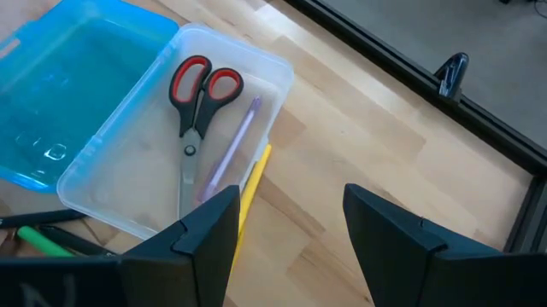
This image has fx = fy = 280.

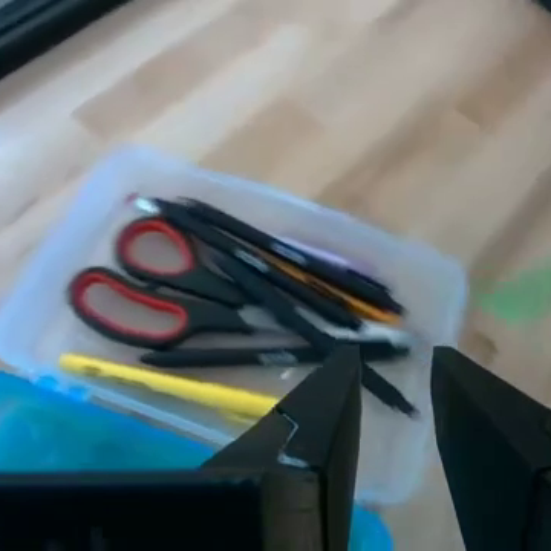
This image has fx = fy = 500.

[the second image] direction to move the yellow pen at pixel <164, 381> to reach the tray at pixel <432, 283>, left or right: right
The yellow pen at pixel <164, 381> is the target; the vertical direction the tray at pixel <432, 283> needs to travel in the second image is down.
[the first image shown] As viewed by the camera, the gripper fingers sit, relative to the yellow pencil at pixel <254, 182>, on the right.
